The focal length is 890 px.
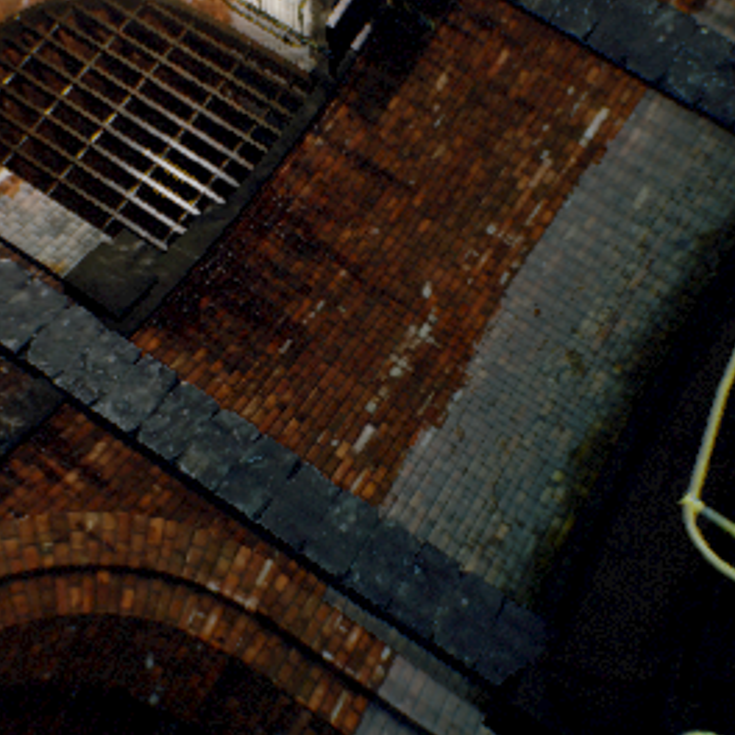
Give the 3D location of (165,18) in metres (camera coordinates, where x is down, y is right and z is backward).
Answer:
(-4.72, -2.74, -11.73)

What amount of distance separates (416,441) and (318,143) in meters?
3.03

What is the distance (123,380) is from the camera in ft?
23.2

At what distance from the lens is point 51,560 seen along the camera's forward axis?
6.09 meters

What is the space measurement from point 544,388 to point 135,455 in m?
3.61

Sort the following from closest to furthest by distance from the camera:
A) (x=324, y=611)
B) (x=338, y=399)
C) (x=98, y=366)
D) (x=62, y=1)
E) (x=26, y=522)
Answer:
1. (x=26, y=522)
2. (x=324, y=611)
3. (x=98, y=366)
4. (x=338, y=399)
5. (x=62, y=1)

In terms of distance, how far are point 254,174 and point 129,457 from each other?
2.94 meters

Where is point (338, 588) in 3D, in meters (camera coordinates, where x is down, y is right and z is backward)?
(1.66, -0.23, -6.83)

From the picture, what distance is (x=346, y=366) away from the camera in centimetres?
784

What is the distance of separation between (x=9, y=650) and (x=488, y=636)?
11.2 ft

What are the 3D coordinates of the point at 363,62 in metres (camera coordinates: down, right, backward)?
(-3.00, -0.05, -8.61)

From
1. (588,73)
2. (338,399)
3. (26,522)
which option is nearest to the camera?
(26,522)

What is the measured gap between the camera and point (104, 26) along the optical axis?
1157 centimetres

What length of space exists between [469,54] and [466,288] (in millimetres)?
2334

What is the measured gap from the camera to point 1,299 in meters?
7.13

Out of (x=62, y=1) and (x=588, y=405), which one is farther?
(x=62, y=1)

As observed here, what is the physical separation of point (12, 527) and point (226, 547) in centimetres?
151

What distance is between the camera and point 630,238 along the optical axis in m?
8.40

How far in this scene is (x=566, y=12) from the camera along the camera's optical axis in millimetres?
8282

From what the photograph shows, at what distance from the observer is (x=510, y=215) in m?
8.43

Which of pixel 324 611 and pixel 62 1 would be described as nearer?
pixel 324 611

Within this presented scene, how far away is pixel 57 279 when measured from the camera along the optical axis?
7573mm
